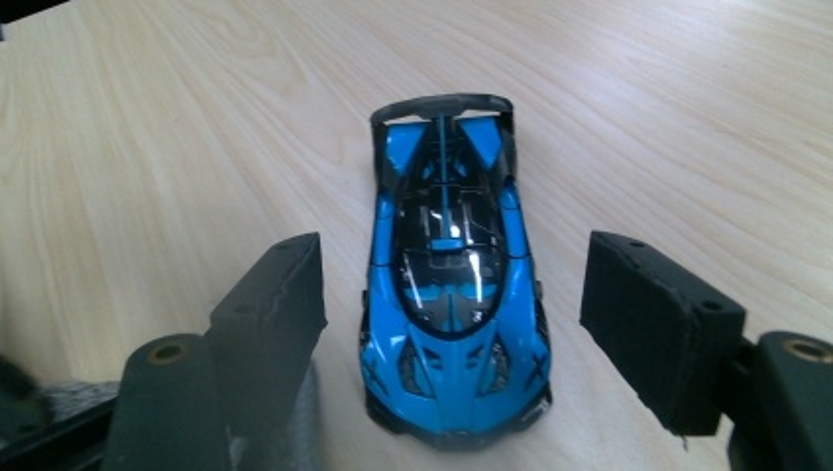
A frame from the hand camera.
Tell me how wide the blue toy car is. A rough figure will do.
It measures about 6 centimeters.
